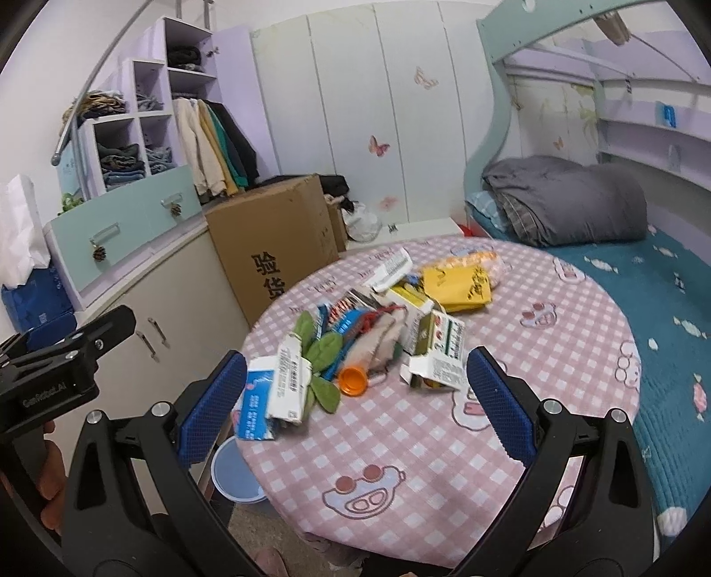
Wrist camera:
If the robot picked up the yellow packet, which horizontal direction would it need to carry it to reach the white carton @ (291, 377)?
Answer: left
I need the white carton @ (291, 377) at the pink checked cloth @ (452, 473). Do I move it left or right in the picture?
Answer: right
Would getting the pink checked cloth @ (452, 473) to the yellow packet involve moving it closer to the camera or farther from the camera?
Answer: farther
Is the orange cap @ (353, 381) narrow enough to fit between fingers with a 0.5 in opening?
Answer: nope
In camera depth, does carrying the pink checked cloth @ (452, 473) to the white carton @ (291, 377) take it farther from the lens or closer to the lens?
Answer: farther
